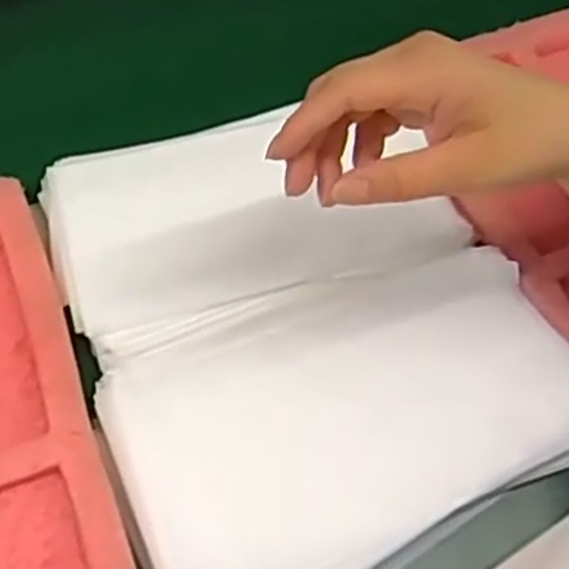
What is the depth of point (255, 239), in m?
0.511
